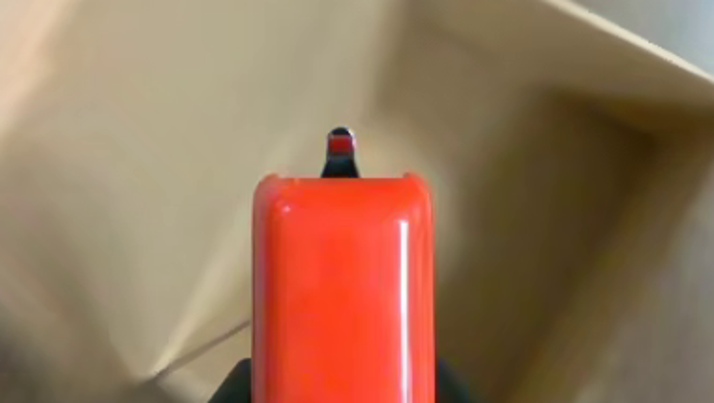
How far does the point at x=145, y=370 lie from the point of view of this shot? Reply in plain English. Its depth is about 336 mm.
Give the depth of the point at x=578, y=216 relative to the camera. Reply in plain English. The camera is 304 mm from the point at x=578, y=216.
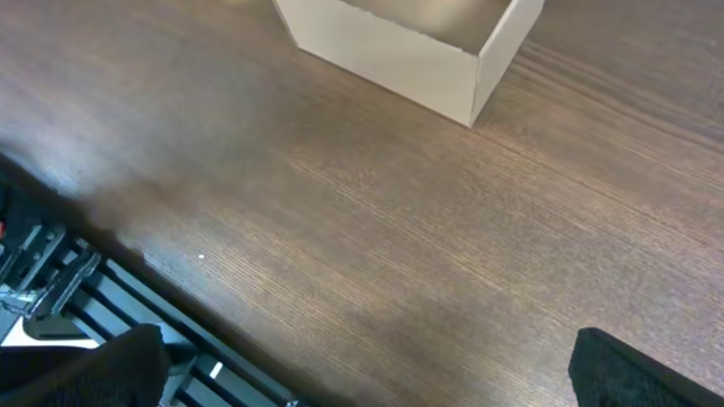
How far does the point at x=600, y=361 lie from the point of view of this shot? Reply in plain English. Its depth is about 84 mm.
Give the depth of the point at x=414, y=382 relative to the camera. Reply in plain English. The camera is 322 mm from the point at x=414, y=382.
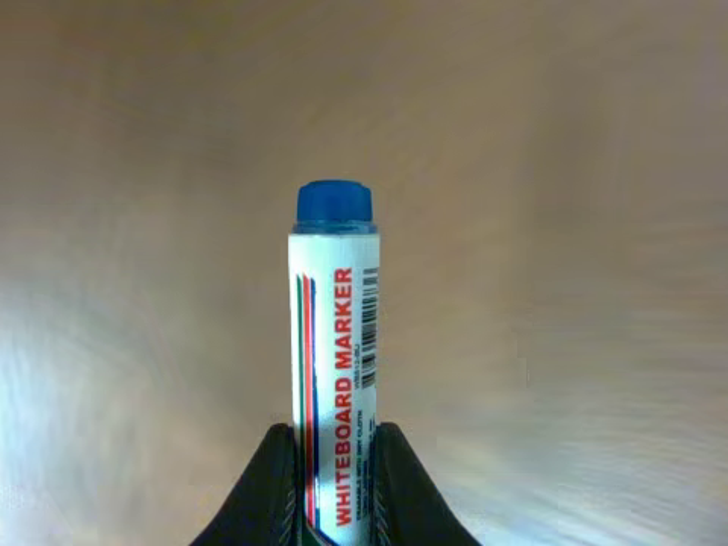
How far does the point at x=123, y=64 lie from the point of view of this shot? Reply in plain English. Its depth is about 162 mm.
Give the depth of the point at x=478, y=217 relative to the camera. Reply in plain English. The camera is 164 mm from the point at x=478, y=217.
